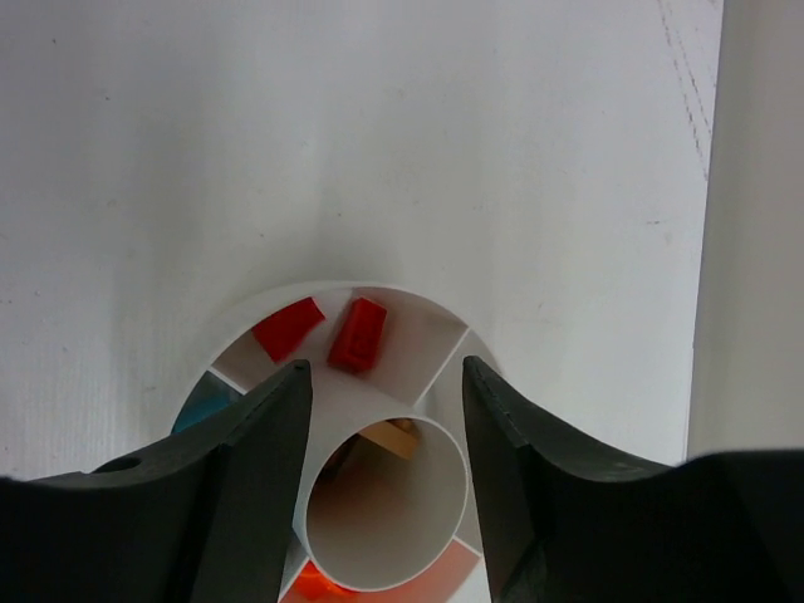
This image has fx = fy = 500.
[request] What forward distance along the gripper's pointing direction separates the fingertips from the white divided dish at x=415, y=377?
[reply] approx. 1.1 in
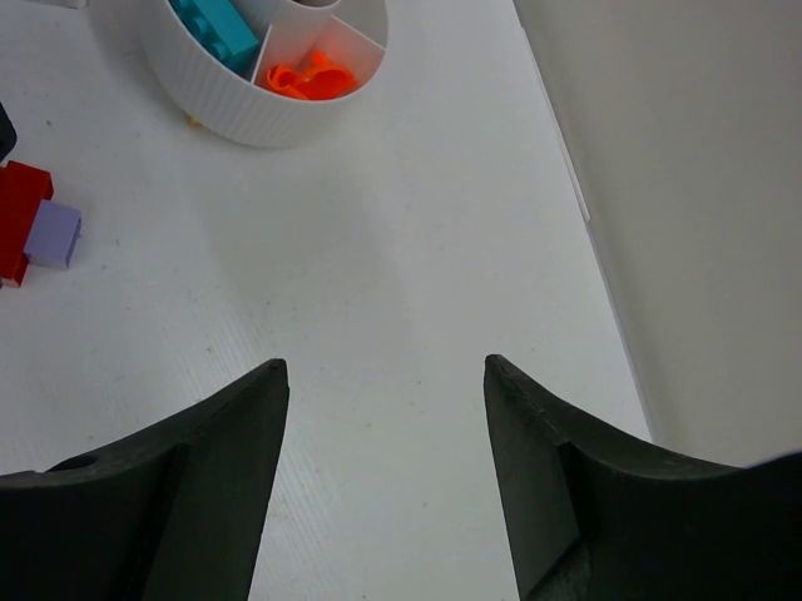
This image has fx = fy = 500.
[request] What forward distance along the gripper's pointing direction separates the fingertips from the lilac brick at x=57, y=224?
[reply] approx. 5.1 in
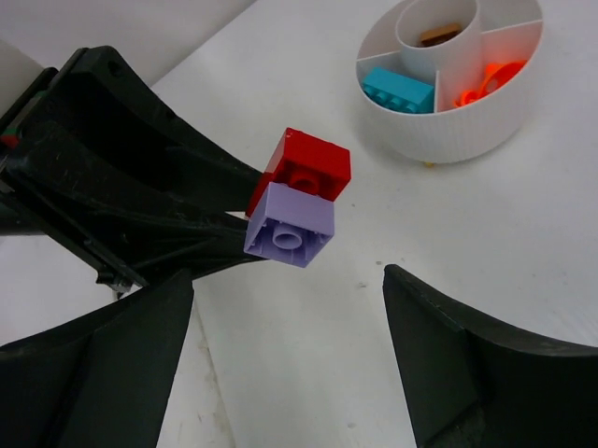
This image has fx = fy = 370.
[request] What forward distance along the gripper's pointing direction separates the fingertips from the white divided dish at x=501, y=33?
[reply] approx. 8.5 in
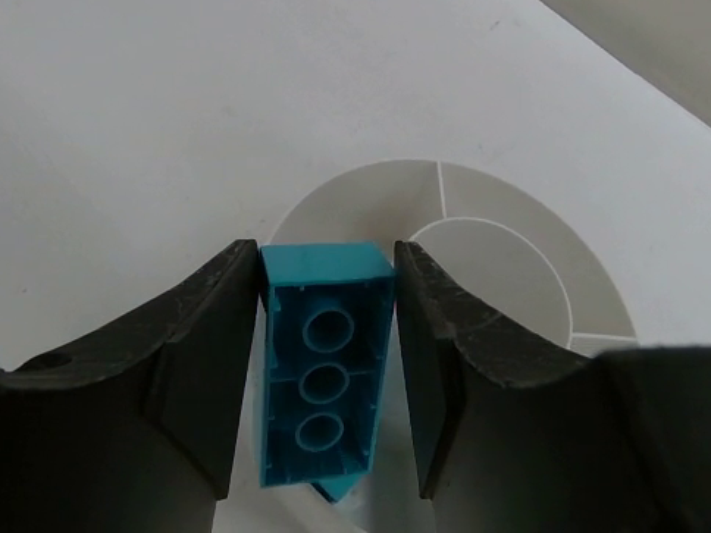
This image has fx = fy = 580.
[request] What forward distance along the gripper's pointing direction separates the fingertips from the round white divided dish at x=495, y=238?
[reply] approx. 1.3 in
